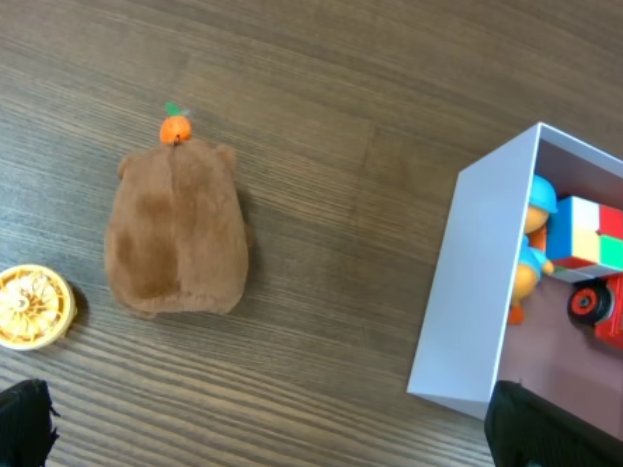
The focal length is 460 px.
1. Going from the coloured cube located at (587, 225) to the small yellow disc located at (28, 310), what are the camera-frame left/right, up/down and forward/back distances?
380 millimetres to the left, then 54 millimetres down, then 67 millimetres back
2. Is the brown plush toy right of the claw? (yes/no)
no
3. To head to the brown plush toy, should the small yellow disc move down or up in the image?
up
